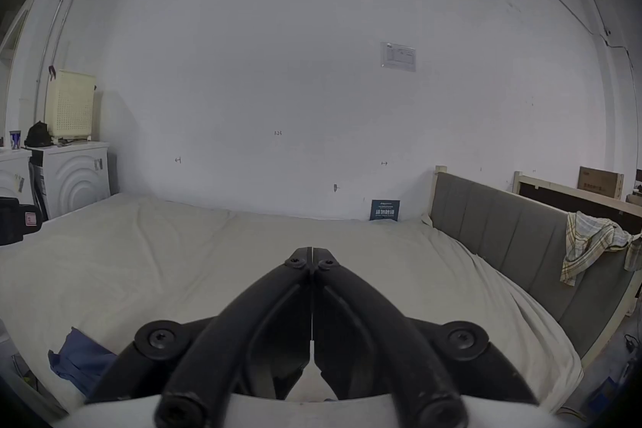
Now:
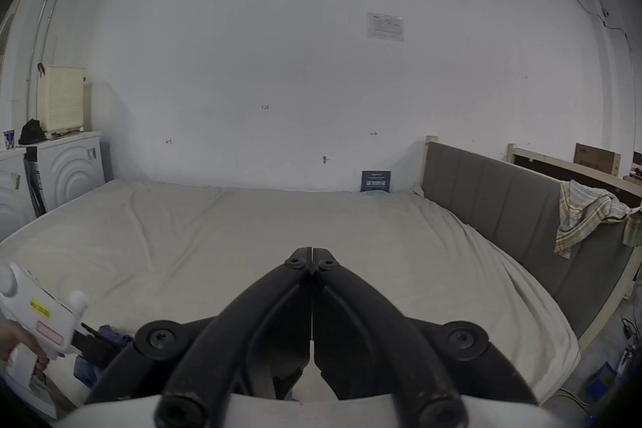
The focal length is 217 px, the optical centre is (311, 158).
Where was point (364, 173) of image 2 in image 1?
[373, 202]
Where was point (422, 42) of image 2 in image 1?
[433, 72]
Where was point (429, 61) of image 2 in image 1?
[439, 91]
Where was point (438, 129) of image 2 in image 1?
[447, 159]
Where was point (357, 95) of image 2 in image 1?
[369, 124]
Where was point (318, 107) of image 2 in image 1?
[331, 135]
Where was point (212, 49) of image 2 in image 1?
[227, 71]
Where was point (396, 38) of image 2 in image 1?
[409, 68]
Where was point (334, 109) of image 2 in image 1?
[346, 138]
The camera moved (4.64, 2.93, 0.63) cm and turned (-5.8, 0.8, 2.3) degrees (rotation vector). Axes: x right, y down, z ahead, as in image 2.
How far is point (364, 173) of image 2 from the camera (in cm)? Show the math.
In image 1: (373, 202)
Lens distortion: small
Without the rotation = (373, 202) rotated by (5.8, -0.8, -2.3) degrees = (370, 177)
Disparity in x = 370 − 364 = 6 px, too small to triangulate
Depth ≈ 124.0 cm
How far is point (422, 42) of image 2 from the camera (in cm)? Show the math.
In image 1: (433, 72)
Lens distortion: too large to triangulate
Depth ≈ 109.5 cm
